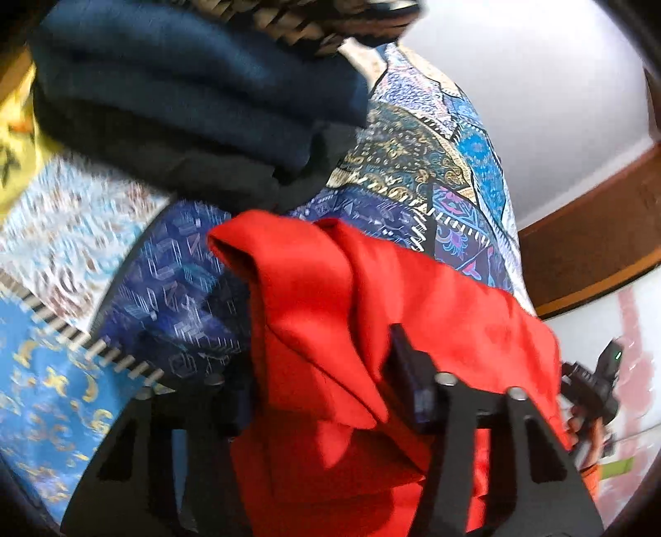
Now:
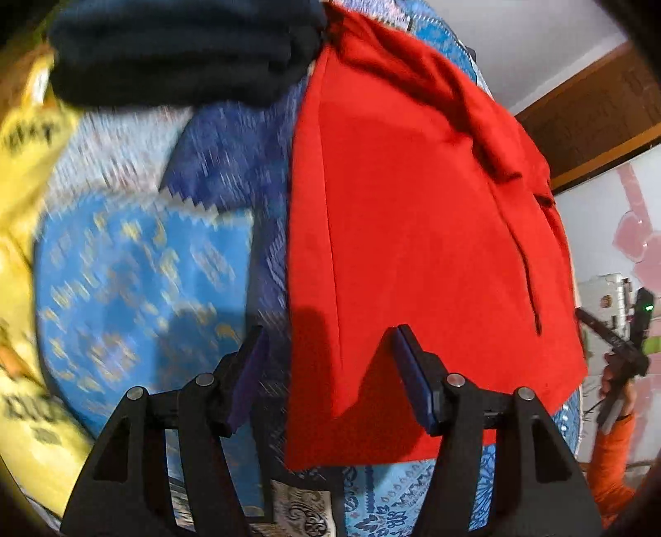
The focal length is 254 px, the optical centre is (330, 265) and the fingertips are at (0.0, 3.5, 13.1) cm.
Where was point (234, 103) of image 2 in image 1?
[219, 212]
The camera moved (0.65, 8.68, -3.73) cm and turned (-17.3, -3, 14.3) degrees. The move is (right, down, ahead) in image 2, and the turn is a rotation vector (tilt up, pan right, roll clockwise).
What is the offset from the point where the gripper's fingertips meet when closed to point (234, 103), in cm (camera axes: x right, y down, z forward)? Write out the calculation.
Same point in image 1: (219, 212)
Lens distortion: too large to triangulate
Estimated depth ≈ 19.8 cm
Right of the camera ≈ -9.5 cm
Down from the camera ≈ -15.9 cm
Offset = (right, down, depth) − fingertips = (-9.5, -15.9, 19.8) − (0.0, 3.5, 13.1) = (-9.5, -19.4, 6.7) cm
Between the fingers? no
